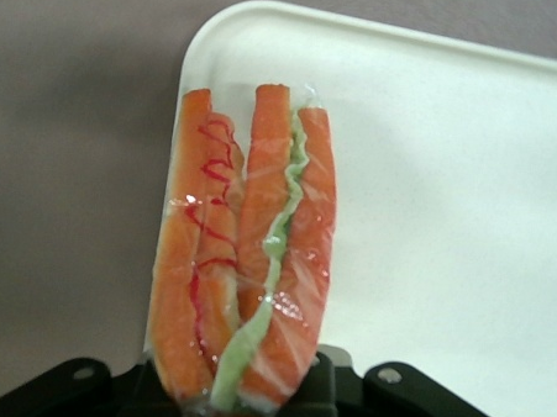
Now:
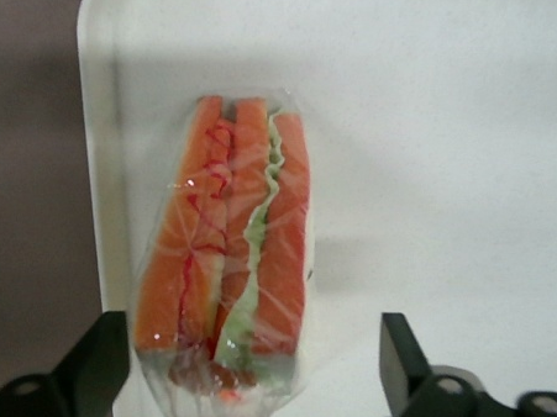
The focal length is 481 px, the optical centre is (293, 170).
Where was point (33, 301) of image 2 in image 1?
[80, 303]
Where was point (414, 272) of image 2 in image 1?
[448, 337]
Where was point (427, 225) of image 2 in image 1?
[470, 295]
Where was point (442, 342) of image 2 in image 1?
hidden
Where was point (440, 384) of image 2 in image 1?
on the gripper
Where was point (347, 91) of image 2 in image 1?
[418, 158]
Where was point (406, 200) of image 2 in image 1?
[454, 268]
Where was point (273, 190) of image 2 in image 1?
moved
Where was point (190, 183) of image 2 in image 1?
moved
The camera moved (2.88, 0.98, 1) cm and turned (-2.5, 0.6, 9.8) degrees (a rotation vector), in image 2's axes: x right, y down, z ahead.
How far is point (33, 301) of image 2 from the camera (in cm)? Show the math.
Same point in image 1: (80, 303)
Lens distortion: small
With the camera's turn undone = (80, 303) rotated by (2.5, -0.6, -9.8) degrees = (101, 316)
Parallax in x = 101 - 33 = 68 px
Pixels from centre = 101 - 293 = -192 px
Depth = (focal length * move right - pixels from centre * move ahead) / parallax = (481 * 2.88 - (-192) * 1) / 68 = (1385.28 - (-192)) / 68 = 1577.28 / 68 = 23.2 cm
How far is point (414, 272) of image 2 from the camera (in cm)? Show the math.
Same point in image 1: (448, 337)
Lens distortion: small
With the camera's turn undone = (448, 337) rotated by (2.5, -0.6, -9.8) degrees = (464, 286)
Parallax in x = 464 - 414 = 50 px
Pixels from centre = 464 - 293 = 171 px
Depth = (focal length * move right - pixels from centre * move ahead) / parallax = (481 * 2.88 - 171 * 1) / 50 = (1385.28 - 171) / 50 = 1214.28 / 50 = 24.3 cm
